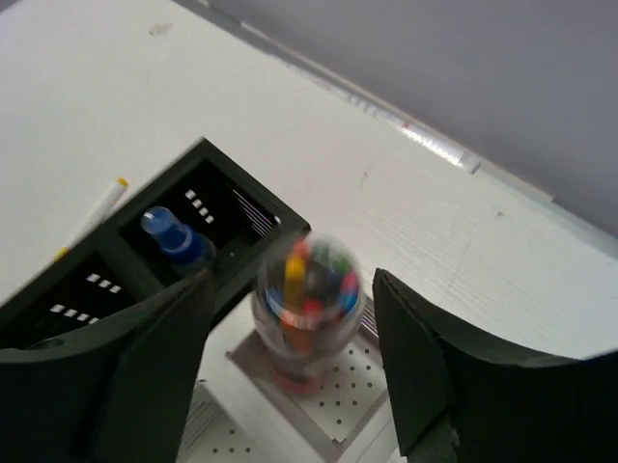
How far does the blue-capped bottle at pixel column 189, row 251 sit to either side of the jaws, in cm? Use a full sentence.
To be in line with the blue-capped bottle at pixel column 189, row 251, the fingertips should slide 6.8 cm to the left.
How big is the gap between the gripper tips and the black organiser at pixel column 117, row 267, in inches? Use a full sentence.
The separation between the fingertips and the black organiser at pixel column 117, row 267 measures 5.4 in.
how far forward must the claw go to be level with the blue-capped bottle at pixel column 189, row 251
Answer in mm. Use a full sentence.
Moving straight along its axis, the tool tip reaches the level of the blue-capped bottle at pixel column 189, row 251 after 58 mm.
